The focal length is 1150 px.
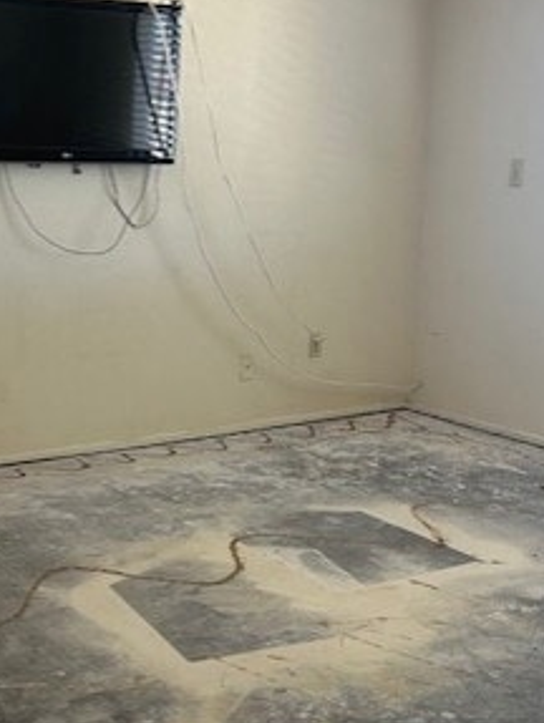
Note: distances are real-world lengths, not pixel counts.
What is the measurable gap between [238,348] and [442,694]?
8.85 ft

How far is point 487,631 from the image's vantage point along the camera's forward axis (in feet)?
10.4

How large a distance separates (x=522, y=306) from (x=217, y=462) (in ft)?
5.28

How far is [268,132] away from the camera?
5211 millimetres

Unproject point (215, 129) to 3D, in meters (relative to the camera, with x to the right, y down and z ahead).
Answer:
(-0.25, -1.01, 5.03)

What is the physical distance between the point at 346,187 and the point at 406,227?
440 mm

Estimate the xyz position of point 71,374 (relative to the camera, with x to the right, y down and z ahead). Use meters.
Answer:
(-0.85, 0.05, 4.80)

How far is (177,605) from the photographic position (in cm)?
323

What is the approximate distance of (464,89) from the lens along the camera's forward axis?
5536mm

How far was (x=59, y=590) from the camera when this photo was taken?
10.8 feet

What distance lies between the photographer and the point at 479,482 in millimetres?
4651

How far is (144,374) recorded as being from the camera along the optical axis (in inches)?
197

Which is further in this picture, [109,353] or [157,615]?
[109,353]

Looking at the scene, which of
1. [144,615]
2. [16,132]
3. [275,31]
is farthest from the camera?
[275,31]

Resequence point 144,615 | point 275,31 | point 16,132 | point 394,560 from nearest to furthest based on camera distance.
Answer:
1. point 144,615
2. point 394,560
3. point 16,132
4. point 275,31

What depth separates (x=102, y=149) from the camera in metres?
4.61

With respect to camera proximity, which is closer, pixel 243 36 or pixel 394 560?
pixel 394 560

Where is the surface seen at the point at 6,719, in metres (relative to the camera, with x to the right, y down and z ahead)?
(-0.60, 0.81, 2.55)

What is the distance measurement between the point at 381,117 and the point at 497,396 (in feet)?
4.74

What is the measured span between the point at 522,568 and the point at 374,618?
2.25 feet

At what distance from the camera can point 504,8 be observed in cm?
529

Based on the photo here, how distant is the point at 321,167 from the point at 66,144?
138 centimetres

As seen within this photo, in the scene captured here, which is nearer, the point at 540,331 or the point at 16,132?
the point at 16,132
